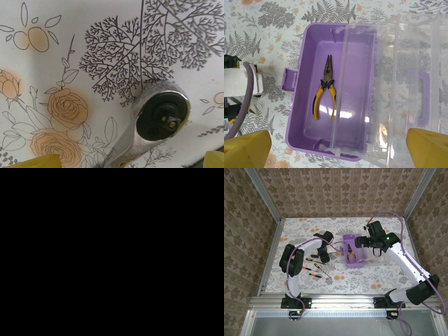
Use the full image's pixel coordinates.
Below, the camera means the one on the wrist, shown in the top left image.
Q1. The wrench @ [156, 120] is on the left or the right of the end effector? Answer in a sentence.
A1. In the photo, the wrench @ [156, 120] is found to the right of the gripper.

